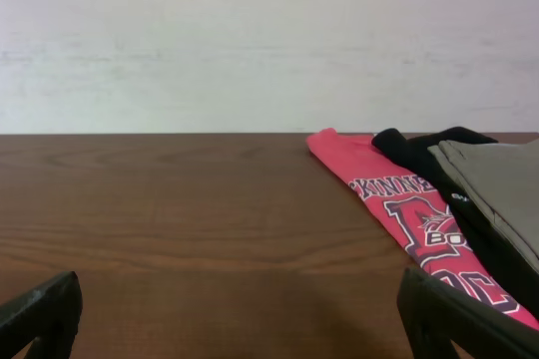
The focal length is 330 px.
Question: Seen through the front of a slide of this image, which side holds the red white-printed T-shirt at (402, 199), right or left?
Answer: right

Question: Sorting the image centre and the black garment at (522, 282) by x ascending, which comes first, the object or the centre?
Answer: the centre

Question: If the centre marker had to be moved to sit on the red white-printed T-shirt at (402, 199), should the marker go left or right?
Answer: right

